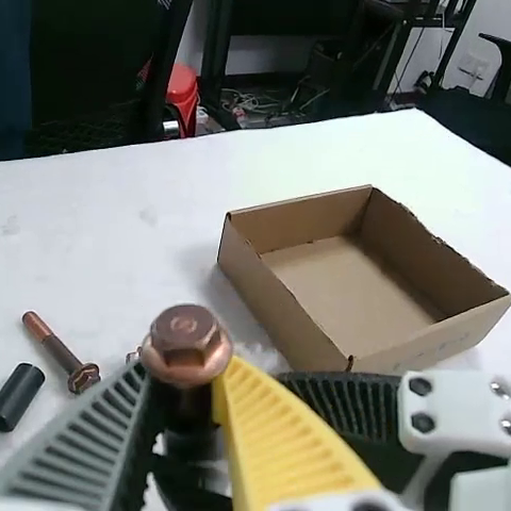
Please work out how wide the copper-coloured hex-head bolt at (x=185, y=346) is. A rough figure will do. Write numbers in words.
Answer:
eighteen millimetres
